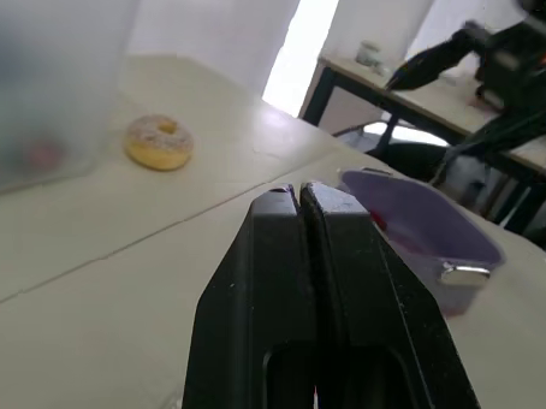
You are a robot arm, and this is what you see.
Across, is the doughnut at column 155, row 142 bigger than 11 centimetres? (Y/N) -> N
